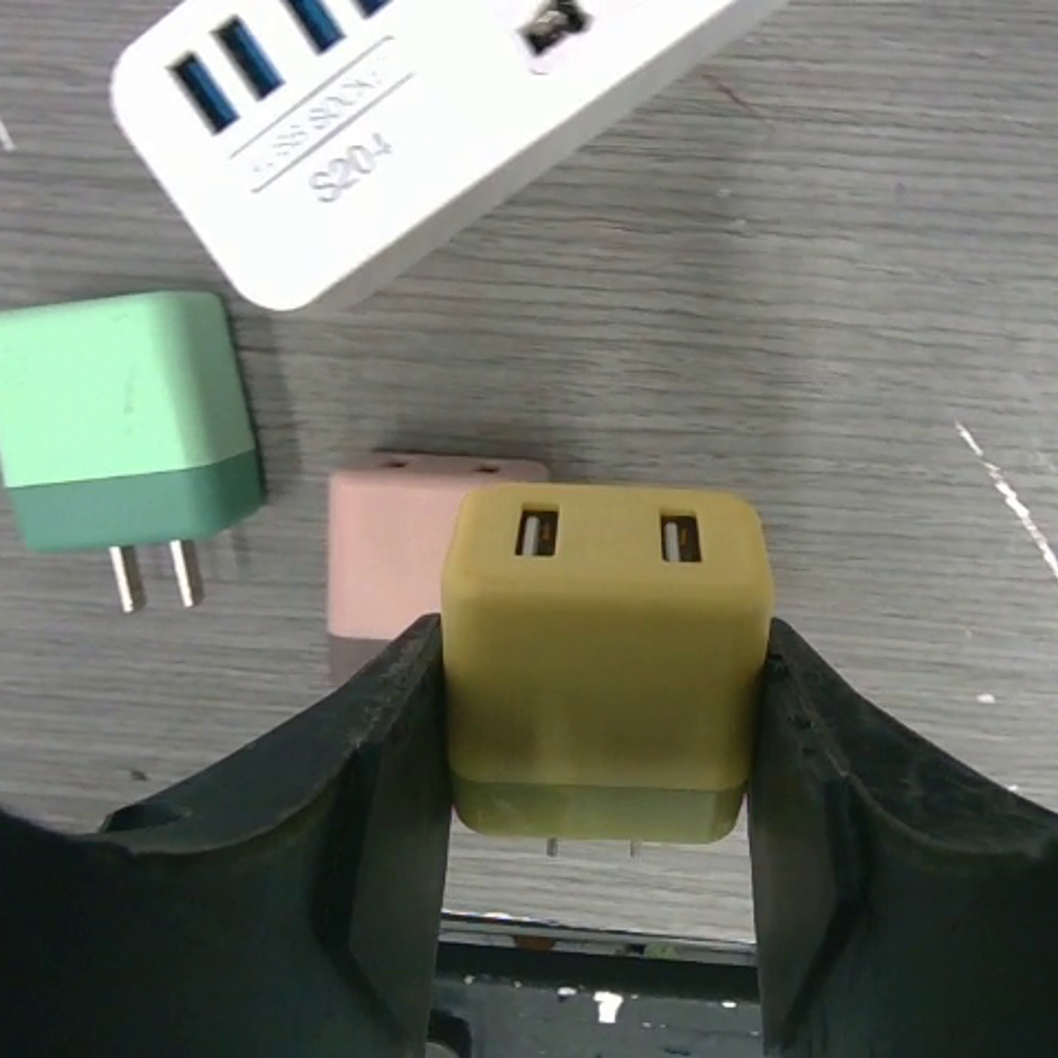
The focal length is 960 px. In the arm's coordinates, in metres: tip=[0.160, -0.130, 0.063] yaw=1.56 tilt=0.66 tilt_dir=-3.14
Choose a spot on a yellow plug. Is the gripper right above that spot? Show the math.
Yellow plug: at (605, 589)
Spot straight below the gripper: (592, 649)
Offset right in the image ≈ 0.003 m
Offset up in the image ≈ 0.019 m
Image right, in the arm's axes = (cos(yaw), sin(yaw)) = (cos(1.56), sin(1.56)) = (0.011, 1.000)
Image up, in the arm's axes = (-sin(yaw), cos(yaw)) = (-1.000, 0.011)
Move = offset right * image right + offset up * image up = 0.003 * (0.011, 1.000) + 0.019 * (-1.000, 0.011) = (-0.019, 0.003) m
New position = tip + move = (0.160, -0.130) + (-0.019, 0.003) = (0.141, -0.127) m
Length of the move = sqrt((-0.019)^2 + 0.003^2) = 0.019 m
Lined up (within 0.02 m)? 0.019 < 0.02, so yes
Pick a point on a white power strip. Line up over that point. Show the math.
White power strip: at (338, 122)
Spot straight below the gripper: (592, 649)
Offset right in the image ≈ -0.041 m
Offset up in the image ≈ 0.082 m
Image right, in the arm's axes = (cos(yaw), sin(yaw)) = (cos(1.56), sin(1.56)) = (0.011, 1.000)
Image up, in the arm's axes = (-sin(yaw), cos(yaw)) = (-1.000, 0.011)
Move = offset right * image right + offset up * image up = -0.041 * (0.011, 1.000) + 0.082 * (-1.000, 0.011) = (-0.082, -0.040) m
New position = tip + move = (0.160, -0.130) + (-0.082, -0.040) = (0.078, -0.170) m
Length of the move = sqrt((-0.082)^2 + (-0.040)^2) = 0.091 m
Lined up to begin with (within 0.02 m)? 0.091 >= 0.02, so no
